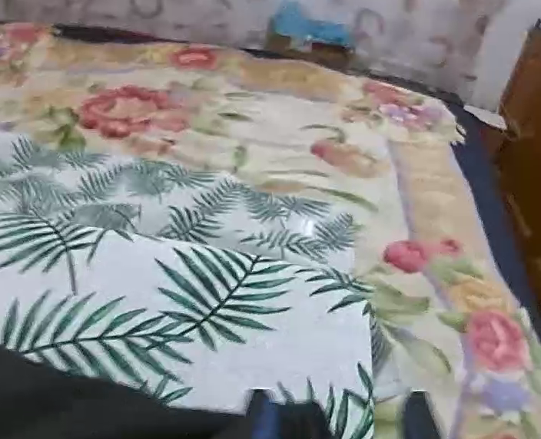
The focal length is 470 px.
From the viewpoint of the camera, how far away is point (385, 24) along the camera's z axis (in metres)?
1.74

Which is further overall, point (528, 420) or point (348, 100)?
point (348, 100)

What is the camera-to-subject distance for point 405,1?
5.504ft

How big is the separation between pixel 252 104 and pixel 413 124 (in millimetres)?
396

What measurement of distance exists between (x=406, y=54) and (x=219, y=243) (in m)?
1.54

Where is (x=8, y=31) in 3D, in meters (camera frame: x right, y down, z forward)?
(-0.786, -0.574, 1.172)

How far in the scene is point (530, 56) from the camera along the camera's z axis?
1.66 meters

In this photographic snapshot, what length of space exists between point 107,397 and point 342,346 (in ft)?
0.41

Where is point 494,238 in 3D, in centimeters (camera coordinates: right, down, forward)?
(41.6, 2.8, 81.8)

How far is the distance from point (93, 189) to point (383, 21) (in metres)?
1.44

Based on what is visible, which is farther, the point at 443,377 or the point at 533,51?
the point at 533,51

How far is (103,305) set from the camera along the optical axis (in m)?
0.24

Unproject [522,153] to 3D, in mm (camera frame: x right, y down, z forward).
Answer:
(959, -280, 1639)

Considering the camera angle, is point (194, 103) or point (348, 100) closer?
point (194, 103)

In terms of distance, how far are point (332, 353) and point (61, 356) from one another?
0.14 metres

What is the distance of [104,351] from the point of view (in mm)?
222

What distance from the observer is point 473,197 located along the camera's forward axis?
91.7cm

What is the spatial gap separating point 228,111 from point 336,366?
858 mm

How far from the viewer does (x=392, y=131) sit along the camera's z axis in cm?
107.5

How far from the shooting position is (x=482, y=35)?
1691 millimetres

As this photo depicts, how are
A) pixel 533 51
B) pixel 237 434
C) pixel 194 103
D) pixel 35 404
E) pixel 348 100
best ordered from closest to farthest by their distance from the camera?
pixel 237 434, pixel 35 404, pixel 194 103, pixel 348 100, pixel 533 51

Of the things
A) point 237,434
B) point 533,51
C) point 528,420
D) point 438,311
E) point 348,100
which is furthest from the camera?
point 533,51

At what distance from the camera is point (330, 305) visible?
26.6cm
